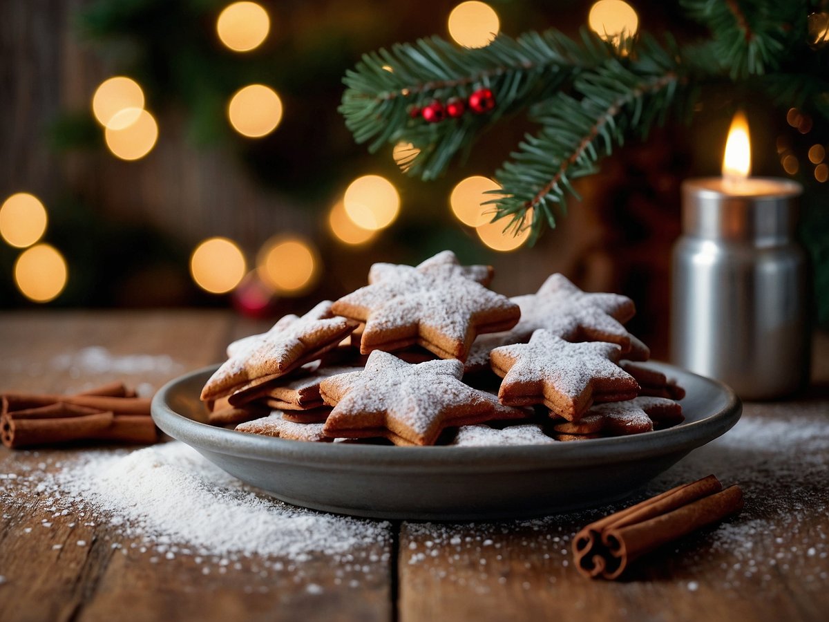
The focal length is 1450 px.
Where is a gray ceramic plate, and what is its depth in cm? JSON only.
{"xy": [447, 466], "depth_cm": 49.9}
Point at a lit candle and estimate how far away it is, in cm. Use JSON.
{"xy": [740, 279], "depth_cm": 72.1}
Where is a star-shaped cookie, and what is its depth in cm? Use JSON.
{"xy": [406, 401], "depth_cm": 52.0}
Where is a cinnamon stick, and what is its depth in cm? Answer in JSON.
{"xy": [651, 525], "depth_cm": 50.5}
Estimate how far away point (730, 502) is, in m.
0.543
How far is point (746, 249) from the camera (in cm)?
72.5
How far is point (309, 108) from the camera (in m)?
1.068
